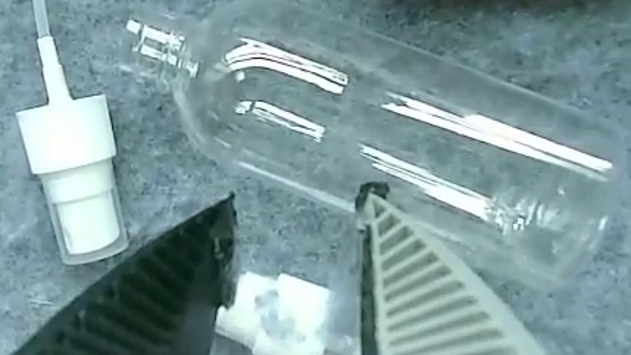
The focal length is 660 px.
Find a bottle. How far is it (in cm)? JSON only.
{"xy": [311, 102], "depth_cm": 17.4}
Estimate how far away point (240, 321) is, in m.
0.173
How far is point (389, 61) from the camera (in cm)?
17.1
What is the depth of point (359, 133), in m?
0.173
